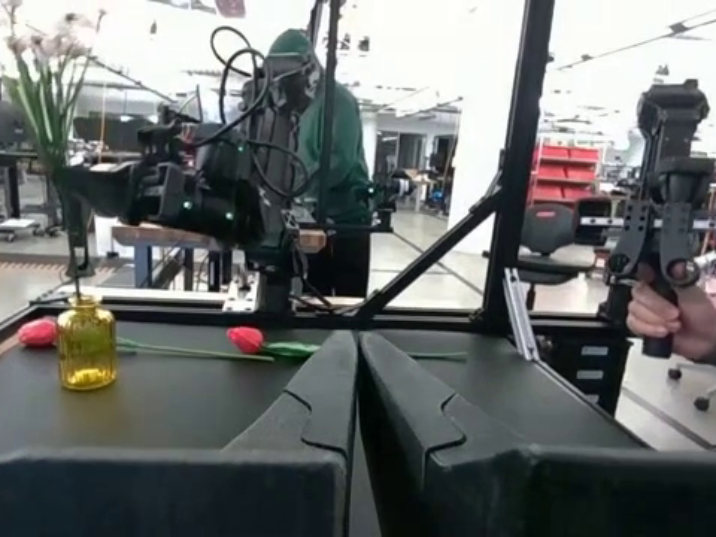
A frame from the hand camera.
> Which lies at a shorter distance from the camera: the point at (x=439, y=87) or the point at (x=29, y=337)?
the point at (x=29, y=337)
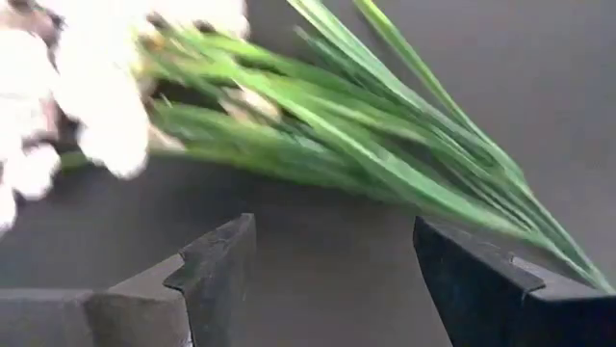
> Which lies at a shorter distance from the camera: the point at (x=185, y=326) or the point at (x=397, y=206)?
the point at (x=185, y=326)
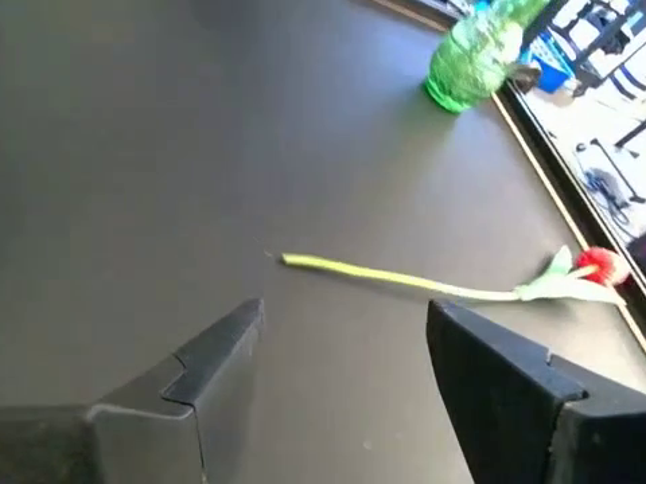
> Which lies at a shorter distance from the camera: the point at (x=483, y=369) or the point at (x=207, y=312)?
the point at (x=483, y=369)
